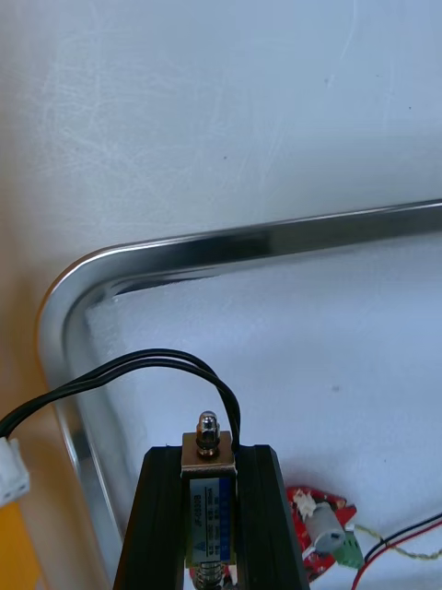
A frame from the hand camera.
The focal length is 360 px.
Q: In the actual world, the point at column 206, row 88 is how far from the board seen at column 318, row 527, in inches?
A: 8.0
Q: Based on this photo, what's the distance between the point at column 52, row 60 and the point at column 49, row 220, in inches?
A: 2.4
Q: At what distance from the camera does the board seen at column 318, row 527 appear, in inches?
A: 6.8
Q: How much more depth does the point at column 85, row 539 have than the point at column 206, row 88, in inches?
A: 2.1
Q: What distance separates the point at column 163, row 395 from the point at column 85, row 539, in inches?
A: 3.9
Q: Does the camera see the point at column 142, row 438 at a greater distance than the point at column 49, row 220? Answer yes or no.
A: Yes.
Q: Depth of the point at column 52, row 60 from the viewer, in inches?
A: 5.3
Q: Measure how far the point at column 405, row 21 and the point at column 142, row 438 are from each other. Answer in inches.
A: 8.4
